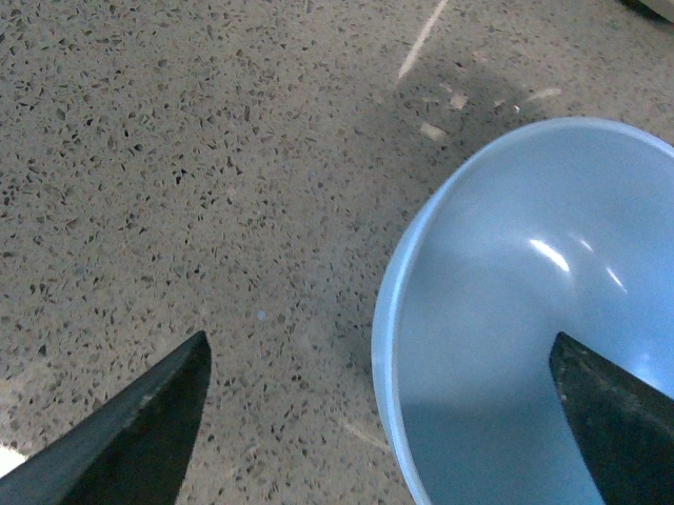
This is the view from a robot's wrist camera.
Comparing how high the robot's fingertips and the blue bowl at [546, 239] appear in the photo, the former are lower.
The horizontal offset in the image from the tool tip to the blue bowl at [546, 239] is 79 mm right.
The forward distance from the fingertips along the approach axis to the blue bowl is 79 mm.
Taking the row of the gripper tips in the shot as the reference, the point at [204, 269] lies above it.
